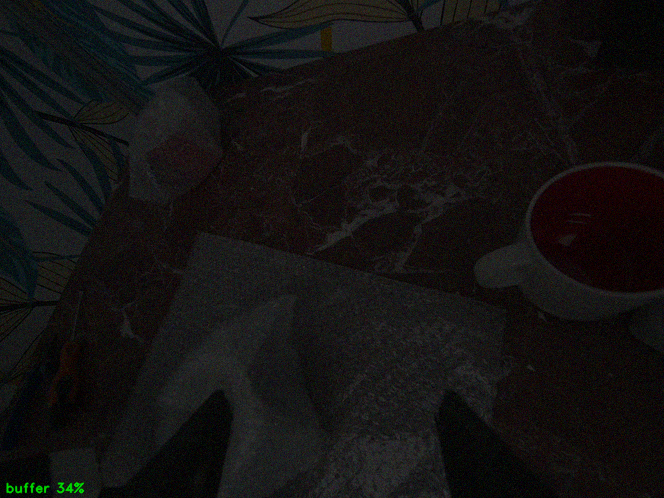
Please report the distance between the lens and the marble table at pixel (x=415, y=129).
Approx. 35 cm
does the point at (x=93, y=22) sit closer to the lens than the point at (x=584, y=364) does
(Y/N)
N
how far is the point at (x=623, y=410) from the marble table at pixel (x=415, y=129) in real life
Approx. 30 cm
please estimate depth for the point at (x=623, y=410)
Approx. 20 cm
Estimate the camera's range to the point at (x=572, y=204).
Approx. 22 cm
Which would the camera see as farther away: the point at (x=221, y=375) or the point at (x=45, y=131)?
The point at (x=45, y=131)
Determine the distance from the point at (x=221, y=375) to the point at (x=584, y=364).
Approx. 28 cm
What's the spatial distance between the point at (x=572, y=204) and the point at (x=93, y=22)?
Approx. 79 cm
